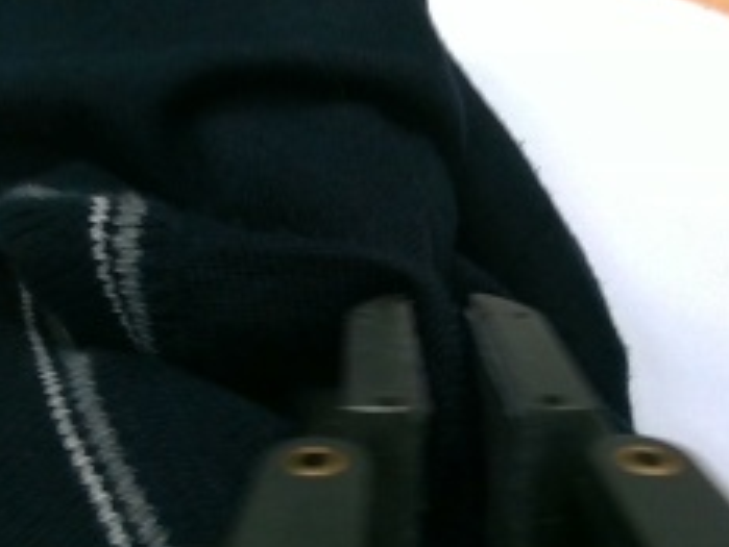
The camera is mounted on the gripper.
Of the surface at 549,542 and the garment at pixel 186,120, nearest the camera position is the surface at 549,542.
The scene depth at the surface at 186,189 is 16.5 cm.
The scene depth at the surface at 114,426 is 13.4 cm.
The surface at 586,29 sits 32.4 cm from the camera.
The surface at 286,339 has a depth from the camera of 12.9 cm.
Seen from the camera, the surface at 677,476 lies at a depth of 6.4 cm.
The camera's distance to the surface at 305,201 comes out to 13.7 cm.
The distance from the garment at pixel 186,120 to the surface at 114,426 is 7.5 cm.
